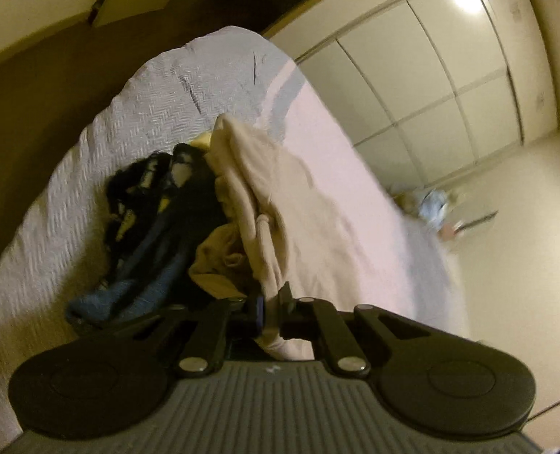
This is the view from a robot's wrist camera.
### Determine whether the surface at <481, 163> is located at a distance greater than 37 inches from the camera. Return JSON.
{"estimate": true}

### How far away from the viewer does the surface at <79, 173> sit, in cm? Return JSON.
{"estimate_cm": 26.7}

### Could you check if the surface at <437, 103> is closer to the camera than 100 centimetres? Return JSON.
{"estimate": false}

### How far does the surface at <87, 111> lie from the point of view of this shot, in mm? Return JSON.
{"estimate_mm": 828}

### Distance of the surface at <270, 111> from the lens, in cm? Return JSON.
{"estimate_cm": 67.7}

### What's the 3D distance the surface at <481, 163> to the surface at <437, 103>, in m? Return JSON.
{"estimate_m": 0.954}

